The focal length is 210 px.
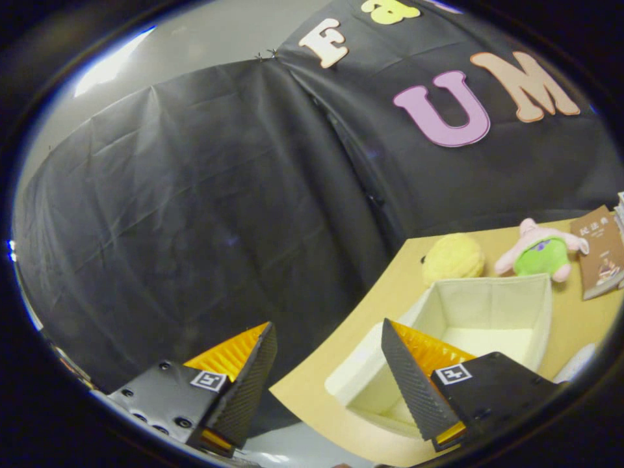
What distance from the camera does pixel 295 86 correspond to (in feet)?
2.71

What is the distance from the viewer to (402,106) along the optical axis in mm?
636

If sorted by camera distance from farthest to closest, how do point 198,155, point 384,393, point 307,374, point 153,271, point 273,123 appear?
point 273,123 → point 198,155 → point 153,271 → point 307,374 → point 384,393

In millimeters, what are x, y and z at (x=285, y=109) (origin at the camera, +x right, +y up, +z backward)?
(-136, 666, -832)

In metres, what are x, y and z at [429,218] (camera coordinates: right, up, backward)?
(0.516, 0.082, -0.835)

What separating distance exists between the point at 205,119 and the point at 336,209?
2.403ft

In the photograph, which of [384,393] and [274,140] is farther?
[274,140]

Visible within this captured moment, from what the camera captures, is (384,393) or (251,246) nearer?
(384,393)

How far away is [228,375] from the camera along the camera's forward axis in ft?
0.23

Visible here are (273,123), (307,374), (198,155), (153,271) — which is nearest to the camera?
(307,374)

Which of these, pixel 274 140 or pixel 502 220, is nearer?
pixel 502 220

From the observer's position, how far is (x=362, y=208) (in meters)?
0.91

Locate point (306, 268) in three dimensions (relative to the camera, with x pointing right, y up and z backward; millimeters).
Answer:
(-22, -153, -808)

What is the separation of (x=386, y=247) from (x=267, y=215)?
57.4 cm

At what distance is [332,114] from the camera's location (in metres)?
0.86

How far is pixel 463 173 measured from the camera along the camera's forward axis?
2.028 feet

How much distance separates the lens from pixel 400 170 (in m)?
0.82

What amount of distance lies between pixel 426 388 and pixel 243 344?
100 mm

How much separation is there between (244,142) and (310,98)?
45.8cm

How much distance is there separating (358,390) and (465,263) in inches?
14.86

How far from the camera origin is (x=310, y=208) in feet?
2.71

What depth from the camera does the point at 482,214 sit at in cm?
62.9

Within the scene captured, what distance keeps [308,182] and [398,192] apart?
15.99 inches
